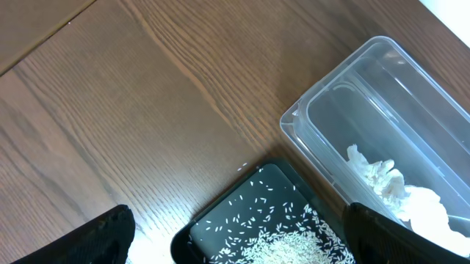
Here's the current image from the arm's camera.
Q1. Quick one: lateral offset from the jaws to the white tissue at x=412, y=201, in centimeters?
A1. 22.2 centimeters right

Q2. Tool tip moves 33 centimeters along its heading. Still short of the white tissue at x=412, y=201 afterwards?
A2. No

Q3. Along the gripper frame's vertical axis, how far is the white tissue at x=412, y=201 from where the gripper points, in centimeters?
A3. 13.6 centimeters down

